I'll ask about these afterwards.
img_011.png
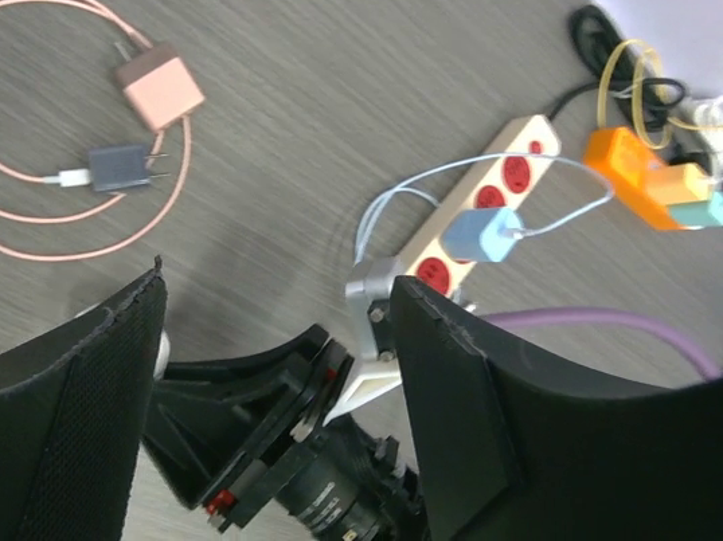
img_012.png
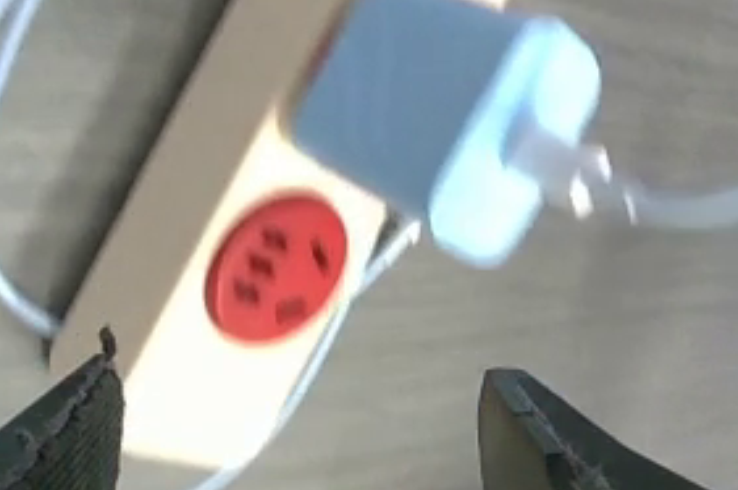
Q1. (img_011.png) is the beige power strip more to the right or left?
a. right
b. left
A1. a.

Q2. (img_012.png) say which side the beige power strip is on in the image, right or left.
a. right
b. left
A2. b.

